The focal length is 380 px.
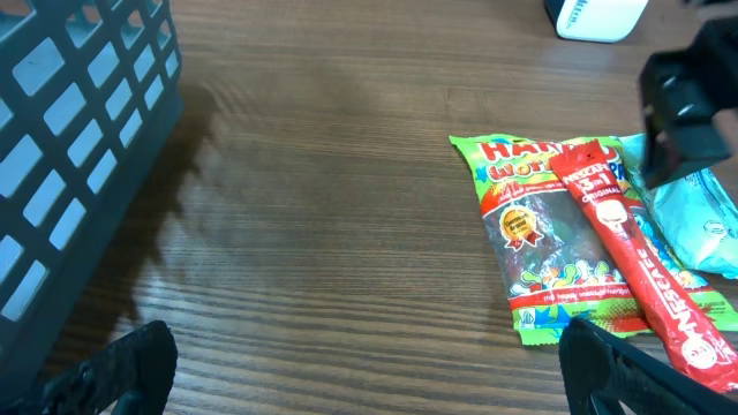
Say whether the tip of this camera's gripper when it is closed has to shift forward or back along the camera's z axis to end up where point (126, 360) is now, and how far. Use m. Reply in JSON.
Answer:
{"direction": "back", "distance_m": 0.021}

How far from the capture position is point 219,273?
23.7 centimetres

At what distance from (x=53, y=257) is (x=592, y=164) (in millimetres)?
317

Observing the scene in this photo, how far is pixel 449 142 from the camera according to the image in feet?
1.05

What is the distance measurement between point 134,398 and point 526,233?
22.6 centimetres

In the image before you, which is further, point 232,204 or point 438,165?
point 438,165

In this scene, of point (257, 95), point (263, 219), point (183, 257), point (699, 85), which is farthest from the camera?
point (257, 95)

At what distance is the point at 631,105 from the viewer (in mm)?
368

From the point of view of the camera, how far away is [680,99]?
7.68 inches

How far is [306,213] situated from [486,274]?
131 millimetres

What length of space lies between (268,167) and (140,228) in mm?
97

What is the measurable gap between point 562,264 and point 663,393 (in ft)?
0.58

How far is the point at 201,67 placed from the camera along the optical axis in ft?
1.18

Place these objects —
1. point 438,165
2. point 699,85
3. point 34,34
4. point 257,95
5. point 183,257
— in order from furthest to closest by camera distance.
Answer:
1. point 257,95
2. point 438,165
3. point 183,257
4. point 699,85
5. point 34,34

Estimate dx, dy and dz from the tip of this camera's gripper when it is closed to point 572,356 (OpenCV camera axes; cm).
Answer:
(4.8, 0.1, -0.9)

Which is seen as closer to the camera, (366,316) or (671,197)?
(366,316)

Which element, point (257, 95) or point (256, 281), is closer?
point (256, 281)

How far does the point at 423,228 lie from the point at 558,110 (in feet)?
0.66

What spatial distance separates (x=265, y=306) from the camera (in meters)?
0.23

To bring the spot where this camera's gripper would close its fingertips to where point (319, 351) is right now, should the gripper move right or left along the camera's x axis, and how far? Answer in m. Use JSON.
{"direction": "left", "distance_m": 0.028}

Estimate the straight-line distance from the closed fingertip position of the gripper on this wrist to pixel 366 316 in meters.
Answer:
0.14

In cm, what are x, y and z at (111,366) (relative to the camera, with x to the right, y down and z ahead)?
(-4.9, 3.0, 7.1)

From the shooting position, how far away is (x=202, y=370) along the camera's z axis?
0.20 meters

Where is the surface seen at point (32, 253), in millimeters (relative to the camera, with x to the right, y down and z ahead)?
(-151, 20, 166)

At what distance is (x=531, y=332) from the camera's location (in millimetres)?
213

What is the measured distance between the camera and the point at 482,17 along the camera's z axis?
44.9 centimetres

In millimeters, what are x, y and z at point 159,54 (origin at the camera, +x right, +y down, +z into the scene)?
(-142, -104, 251)
